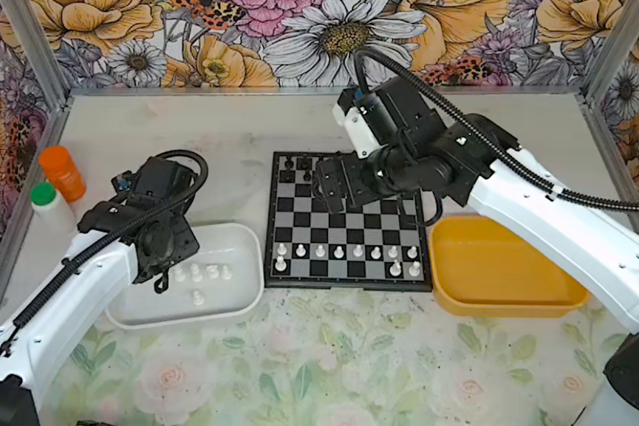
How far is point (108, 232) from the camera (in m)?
0.56
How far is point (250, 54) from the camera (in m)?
1.22
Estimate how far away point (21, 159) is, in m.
1.12
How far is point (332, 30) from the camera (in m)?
1.17
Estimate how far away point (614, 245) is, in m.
0.47
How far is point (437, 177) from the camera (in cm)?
54.8
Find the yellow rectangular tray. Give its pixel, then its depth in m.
(464, 263), 0.991 m
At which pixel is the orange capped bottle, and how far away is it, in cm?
(57, 162), 97.8 cm
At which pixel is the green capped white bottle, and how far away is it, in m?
(53, 213), 0.953 m
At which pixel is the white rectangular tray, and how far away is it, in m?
(224, 280), 0.941 m
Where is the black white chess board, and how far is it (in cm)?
(380, 245), 96.4 cm
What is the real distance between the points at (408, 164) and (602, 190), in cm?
69.7
